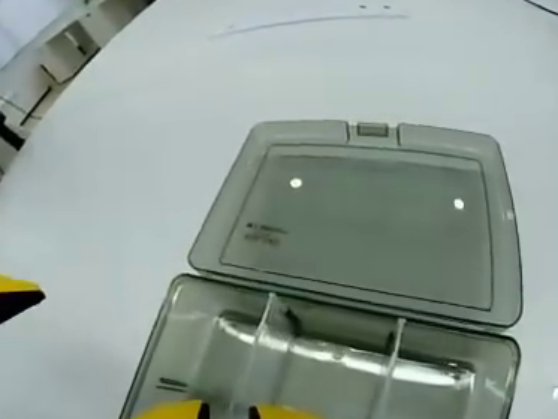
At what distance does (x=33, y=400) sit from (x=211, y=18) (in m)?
0.614

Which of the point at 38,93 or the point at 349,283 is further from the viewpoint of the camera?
the point at 38,93

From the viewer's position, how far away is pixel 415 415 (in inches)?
4.64

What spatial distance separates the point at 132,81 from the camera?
441 millimetres

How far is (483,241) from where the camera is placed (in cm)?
13.4

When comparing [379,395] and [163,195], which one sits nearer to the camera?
[379,395]

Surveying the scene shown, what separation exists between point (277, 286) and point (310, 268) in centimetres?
1.9

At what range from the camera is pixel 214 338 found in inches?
6.65

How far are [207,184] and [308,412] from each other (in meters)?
0.179

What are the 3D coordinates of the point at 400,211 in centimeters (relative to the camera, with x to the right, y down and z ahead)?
(6.4, -0.1, 16.0)

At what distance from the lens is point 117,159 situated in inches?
12.48

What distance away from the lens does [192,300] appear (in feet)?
0.488

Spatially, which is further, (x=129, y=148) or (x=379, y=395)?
(x=129, y=148)

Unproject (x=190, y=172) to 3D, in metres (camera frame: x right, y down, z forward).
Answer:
(-0.073, -0.032, 0.259)

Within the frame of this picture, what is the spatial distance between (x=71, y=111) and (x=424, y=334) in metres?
0.638

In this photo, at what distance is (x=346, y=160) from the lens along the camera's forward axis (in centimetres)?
18.9

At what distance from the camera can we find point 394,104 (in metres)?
0.237
